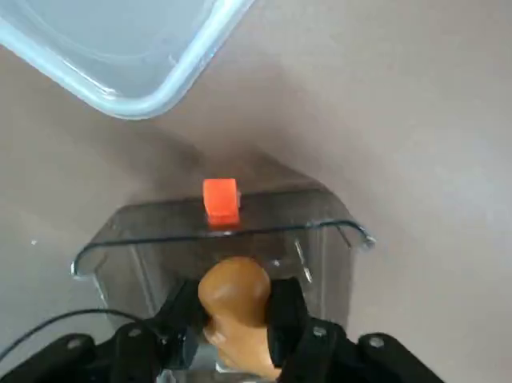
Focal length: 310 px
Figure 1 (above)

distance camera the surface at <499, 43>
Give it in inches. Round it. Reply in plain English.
Looking through the camera, the surface at <499, 43> is about 6 inches away.
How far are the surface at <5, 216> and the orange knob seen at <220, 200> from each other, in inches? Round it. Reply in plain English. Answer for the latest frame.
The 3D distance between the surface at <5, 216> and the orange knob seen at <220, 200> comes to 5 inches.
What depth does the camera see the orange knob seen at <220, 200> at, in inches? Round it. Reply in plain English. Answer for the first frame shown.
The camera sees the orange knob seen at <220, 200> at a depth of 6 inches.
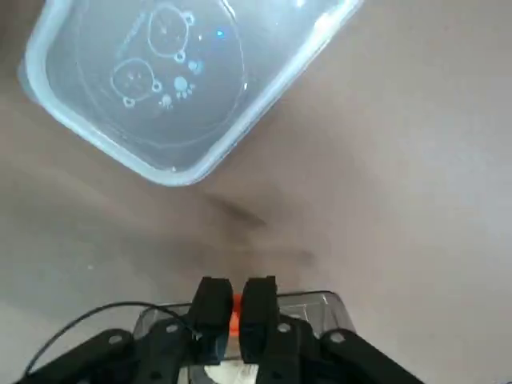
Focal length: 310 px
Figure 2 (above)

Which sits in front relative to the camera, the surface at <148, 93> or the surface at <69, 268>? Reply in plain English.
From the camera's viewpoint, the closer of the surface at <148, 93> and the surface at <69, 268> is the surface at <148, 93>.
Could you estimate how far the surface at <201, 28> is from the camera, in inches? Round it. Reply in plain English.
From where the picture was taken, the surface at <201, 28> is about 6 inches away.
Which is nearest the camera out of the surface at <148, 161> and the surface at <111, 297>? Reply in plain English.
Looking at the surface at <148, 161> and the surface at <111, 297>, the camera sits closer to the surface at <148, 161>.
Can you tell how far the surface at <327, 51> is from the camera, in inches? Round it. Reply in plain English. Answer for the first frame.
From where the picture was taken, the surface at <327, 51> is about 6 inches away.
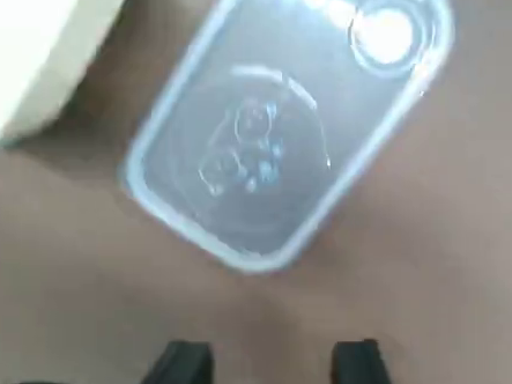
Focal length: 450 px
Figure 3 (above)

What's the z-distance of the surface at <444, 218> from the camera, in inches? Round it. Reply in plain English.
Looking through the camera, the surface at <444, 218> is about 10 inches away.
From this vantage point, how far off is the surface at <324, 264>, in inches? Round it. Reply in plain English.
The surface at <324, 264> lies at roughly 11 inches from the camera.
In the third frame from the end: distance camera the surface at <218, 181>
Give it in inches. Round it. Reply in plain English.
Along the camera's viewing axis, the surface at <218, 181> is 5 inches out.
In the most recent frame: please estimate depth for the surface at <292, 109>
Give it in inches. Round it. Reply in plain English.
The surface at <292, 109> is at a depth of 10 inches.
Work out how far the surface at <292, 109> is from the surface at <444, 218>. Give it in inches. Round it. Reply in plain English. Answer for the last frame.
The segment joining the surface at <292, 109> and the surface at <444, 218> has a length of 4 inches.
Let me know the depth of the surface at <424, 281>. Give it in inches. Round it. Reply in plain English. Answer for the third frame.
The surface at <424, 281> appears at a camera distance of 11 inches.
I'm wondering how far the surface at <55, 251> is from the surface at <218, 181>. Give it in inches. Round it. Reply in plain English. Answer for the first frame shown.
Straight-line distance, the surface at <218, 181> to the surface at <55, 251>: 5 inches.
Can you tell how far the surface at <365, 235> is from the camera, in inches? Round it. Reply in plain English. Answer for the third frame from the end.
The surface at <365, 235> lies at roughly 7 inches from the camera.
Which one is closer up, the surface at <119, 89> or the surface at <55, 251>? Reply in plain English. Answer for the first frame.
The nearer to the camera, of the surface at <119, 89> and the surface at <55, 251>, is the surface at <119, 89>.
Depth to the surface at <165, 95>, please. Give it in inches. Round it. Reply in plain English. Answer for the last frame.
The surface at <165, 95> lies at roughly 10 inches from the camera.
